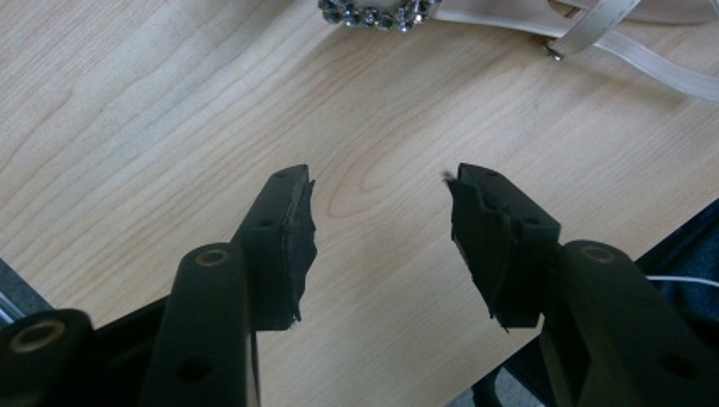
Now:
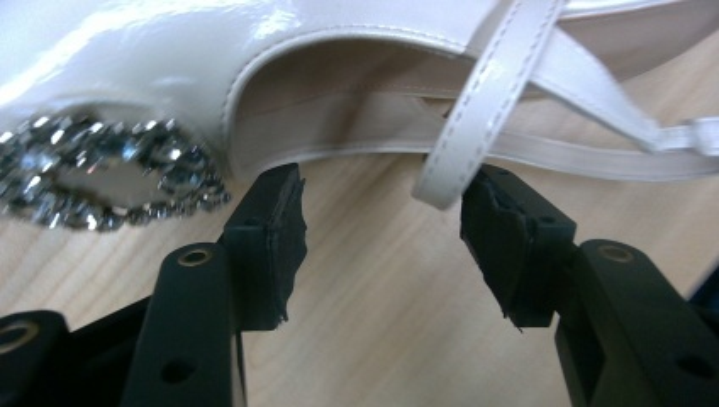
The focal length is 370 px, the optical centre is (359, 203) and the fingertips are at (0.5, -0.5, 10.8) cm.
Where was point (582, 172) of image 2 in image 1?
[662, 78]
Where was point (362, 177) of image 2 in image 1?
[482, 56]
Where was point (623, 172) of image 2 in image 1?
[692, 87]
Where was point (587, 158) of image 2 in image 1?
[668, 70]
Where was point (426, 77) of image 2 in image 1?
out of view
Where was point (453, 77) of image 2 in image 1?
out of view
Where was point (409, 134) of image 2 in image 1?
[540, 20]
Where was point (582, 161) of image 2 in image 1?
[664, 71]
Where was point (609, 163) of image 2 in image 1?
[684, 78]
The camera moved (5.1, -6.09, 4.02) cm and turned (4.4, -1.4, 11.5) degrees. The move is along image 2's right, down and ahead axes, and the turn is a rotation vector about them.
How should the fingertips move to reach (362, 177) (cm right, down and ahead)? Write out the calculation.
Same point in image 1: (482, 56)
Lens distortion: small
Corrected for the turn = (482, 56) rotated by (-4.4, 1.4, -11.5) degrees = (460, 65)
Parallax in y = 65 − 177 = -112 px
Pixels from centre = 65 − 203 = -138 px
Depth = (focal length × move down − pixels from centre × move ahead) ÷ parallax = (370 × (-6.09) − (-138) × 4.02) ÷ (-112) = (-2253.3 − (-554.76)) ÷ (-112) = -1698.54 ÷ (-112) = 15.2 cm
Right of the camera = (x − centre x) × depth ÷ focal length = (362 − 359) × 15.2 ÷ 370 = 0.1 cm
Down from the camera = (y − centre y) × depth ÷ focal length = (177 − 203) × 15.2 ÷ 370 = -1.1 cm
From the fingertips = (right, down, depth) − fingertips = (0.1, -1.1, 15.2) − (0.5, -0.5, 10.8) = (-0.4, -0.6, 4.4) cm
Would the fingertips close on that exact spot? no
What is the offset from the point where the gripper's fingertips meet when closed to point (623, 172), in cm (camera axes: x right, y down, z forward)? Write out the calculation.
Same point in image 1: (692, 87)
Lens distortion: small
Corrected for the turn = (692, 87) rotated by (-4.4, 1.4, -11.5) degrees = (672, 51)
Parallax in y = 51 − 172 = -121 px
Pixels from centre = 51 − 203 = -152 px
Depth = (focal length × move down − pixels from centre × move ahead) ÷ parallax = (370 × (-6.09) − (-152) × 4.02) ÷ (-121) = (-2253.3 − (-611.04)) ÷ (-121) = -1642.26 ÷ (-121) = 13.6 cm
Right of the camera = (x − centre x) × depth ÷ focal length = (623 − 359) × 13.6 ÷ 370 = 9.7 cm
Down from the camera = (y − centre y) × depth ÷ focal length = (172 − 203) × 13.6 ÷ 370 = -1.1 cm
From the fingertips = (right, down, depth) − fingertips = (9.7, -1.1, 13.6) − (0.5, -0.5, 10.8) = (9.2, -0.6, 2.8) cm
Would the fingertips close on that exact spot? no
